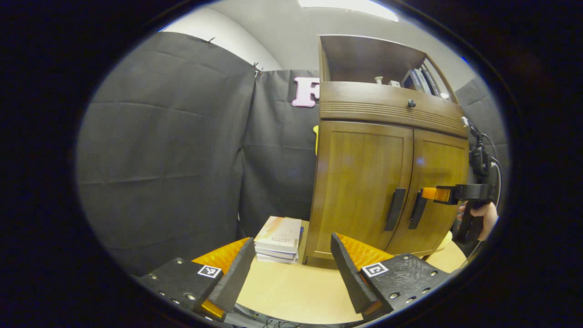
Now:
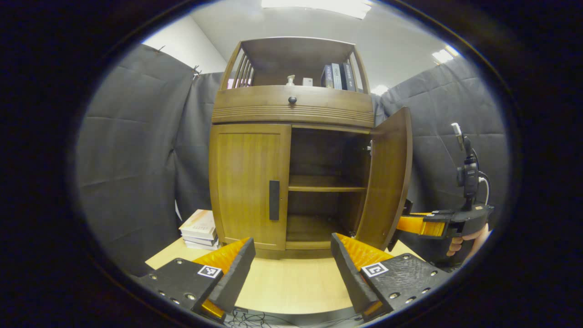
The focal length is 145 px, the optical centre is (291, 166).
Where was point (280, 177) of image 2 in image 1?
[402, 185]
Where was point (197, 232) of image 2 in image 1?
[279, 245]
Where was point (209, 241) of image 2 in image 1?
[291, 255]
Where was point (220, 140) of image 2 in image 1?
[334, 139]
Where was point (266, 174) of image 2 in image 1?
[388, 181]
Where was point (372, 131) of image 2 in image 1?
[466, 142]
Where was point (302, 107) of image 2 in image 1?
[418, 112]
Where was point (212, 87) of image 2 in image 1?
[281, 85]
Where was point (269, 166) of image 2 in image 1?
[392, 172]
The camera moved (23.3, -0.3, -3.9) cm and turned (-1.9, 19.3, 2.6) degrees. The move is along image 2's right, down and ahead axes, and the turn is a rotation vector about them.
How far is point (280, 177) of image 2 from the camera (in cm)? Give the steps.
Same point in image 1: (402, 185)
Lens distortion: too large to triangulate
Depth ≈ 46.8 cm
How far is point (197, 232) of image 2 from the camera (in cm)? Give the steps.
Same point in image 1: (279, 245)
Lens distortion: too large to triangulate
Depth ≈ 50.7 cm
